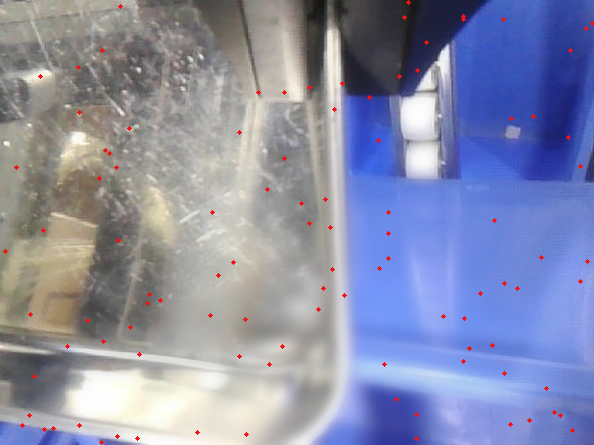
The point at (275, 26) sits 9.2 centimeters from the camera.
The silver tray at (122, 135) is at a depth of 17.4 centimeters.
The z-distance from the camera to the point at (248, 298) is 17.1 centimeters.
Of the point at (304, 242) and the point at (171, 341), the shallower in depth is the point at (304, 242).
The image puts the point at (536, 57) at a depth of 80.9 centimeters.
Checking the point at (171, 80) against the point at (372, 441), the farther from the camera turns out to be the point at (372, 441).
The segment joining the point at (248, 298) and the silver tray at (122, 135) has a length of 5.5 centimeters.
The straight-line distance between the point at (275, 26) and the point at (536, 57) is 80.5 centimeters.
